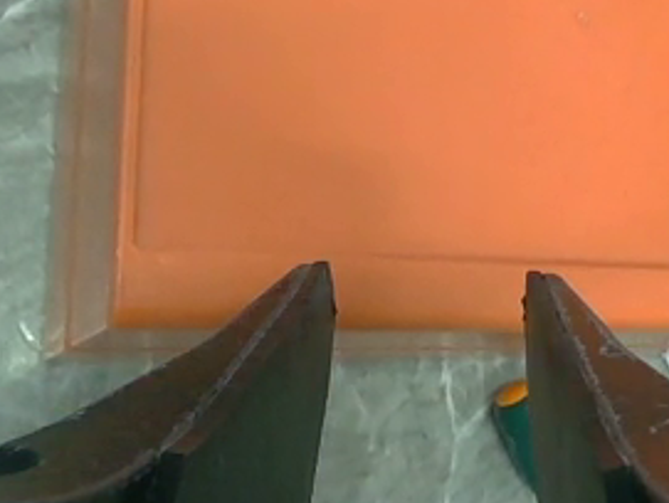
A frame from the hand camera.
**In terms of distance from the camera, by what margin does pixel (x=490, y=220) exceed pixel (x=112, y=484)?**
15.4 cm

**Work out how far pixel (x=346, y=6) is from the camera's viewpoint.**
21.9 cm

**So how far away from us is pixel (x=433, y=62) in this picture?**
22.5 cm

**distance from camera to pixel (x=164, y=208)?**
19.8 cm

**Find the distance between pixel (x=369, y=435) and pixel (x=536, y=252).**
15.4 cm

**How much distance separates the camera from pixel (x=369, y=435)?**
36.1 cm

**Say how far pixel (x=433, y=62) is from pixel (x=490, y=220).**
4.0 cm

